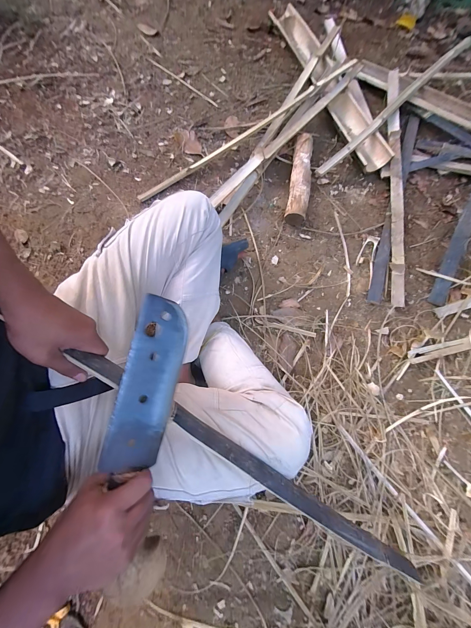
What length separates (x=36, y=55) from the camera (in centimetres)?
88.6

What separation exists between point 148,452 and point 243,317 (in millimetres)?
395

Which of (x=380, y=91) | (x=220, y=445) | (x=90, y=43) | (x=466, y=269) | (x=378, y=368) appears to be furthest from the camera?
(x=90, y=43)

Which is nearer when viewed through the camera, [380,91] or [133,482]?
[133,482]

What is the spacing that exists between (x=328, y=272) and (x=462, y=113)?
0.726 meters

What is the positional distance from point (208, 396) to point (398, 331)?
53.6 centimetres

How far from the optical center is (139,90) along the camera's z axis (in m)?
0.880

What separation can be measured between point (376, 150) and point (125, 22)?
4.101 ft

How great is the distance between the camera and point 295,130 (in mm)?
735

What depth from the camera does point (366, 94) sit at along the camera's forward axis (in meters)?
0.833

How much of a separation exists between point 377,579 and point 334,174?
102.0 centimetres

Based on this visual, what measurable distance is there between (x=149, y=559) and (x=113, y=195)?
2.760 feet

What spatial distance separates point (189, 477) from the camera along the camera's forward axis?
0.369 meters

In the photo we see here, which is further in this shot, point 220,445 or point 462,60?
point 462,60

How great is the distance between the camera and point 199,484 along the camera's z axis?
0.372 m

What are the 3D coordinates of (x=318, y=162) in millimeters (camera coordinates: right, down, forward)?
(285, -530, 805)

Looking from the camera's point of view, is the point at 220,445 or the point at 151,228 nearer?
the point at 220,445

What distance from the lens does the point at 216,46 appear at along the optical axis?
3.113 feet

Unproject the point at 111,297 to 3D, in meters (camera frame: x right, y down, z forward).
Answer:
(-0.216, -0.032, 0.412)

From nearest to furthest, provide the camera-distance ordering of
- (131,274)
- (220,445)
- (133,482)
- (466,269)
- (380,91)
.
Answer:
(133,482), (220,445), (131,274), (466,269), (380,91)

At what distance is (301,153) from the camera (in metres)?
0.734

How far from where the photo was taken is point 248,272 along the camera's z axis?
69.3 cm

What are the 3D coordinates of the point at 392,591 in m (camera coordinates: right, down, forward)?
(0.306, 0.540, 0.514)
